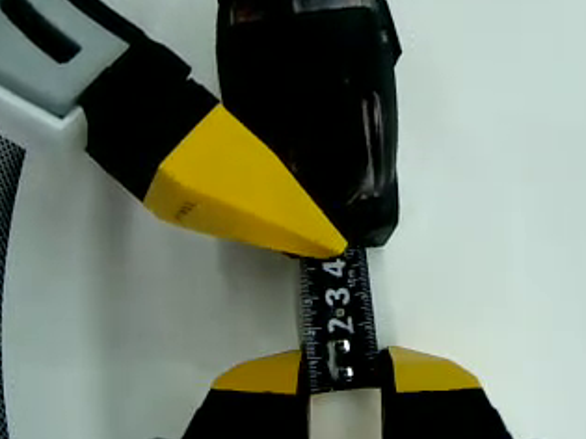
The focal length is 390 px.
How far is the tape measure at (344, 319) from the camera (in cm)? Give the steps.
Real span ≈ 2.3 cm
Edge pixels: (301, 325), (373, 315)
Span in the image = √((373 - 301)² + (325 - 315)²) = 73 px
Distance = focal length · real span / span in the image = 390 · 2.3 / 73 = 12.3 cm
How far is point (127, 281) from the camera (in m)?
0.14
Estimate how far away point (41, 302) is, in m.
0.13
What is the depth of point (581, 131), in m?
0.16
